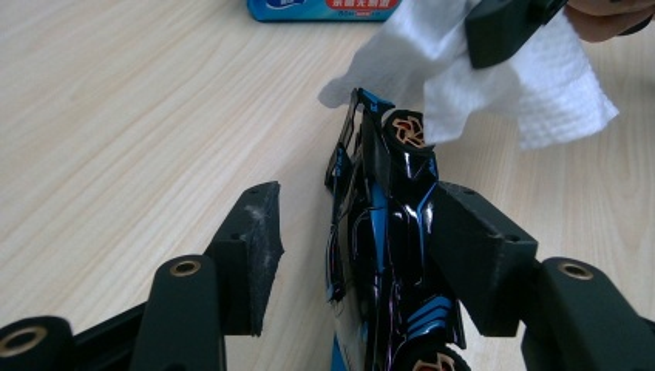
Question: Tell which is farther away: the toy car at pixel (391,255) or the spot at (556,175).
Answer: The spot at (556,175)

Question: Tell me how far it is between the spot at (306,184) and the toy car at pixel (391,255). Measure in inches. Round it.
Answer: About 4 inches

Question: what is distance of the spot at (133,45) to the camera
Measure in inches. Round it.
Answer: About 10 inches

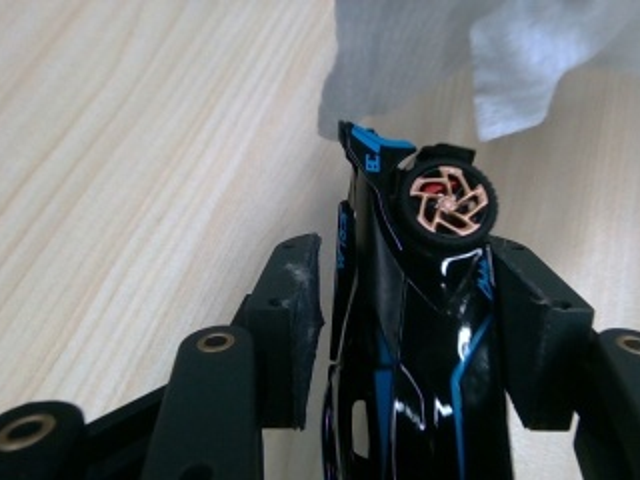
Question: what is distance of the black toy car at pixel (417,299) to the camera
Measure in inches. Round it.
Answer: About 3 inches

